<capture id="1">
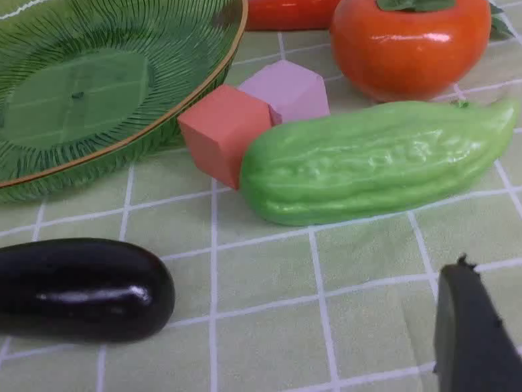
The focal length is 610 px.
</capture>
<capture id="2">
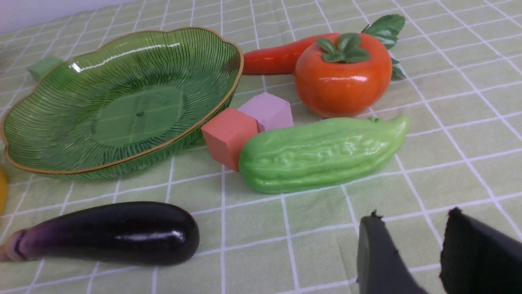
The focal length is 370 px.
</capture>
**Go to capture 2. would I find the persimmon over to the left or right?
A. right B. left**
A. right

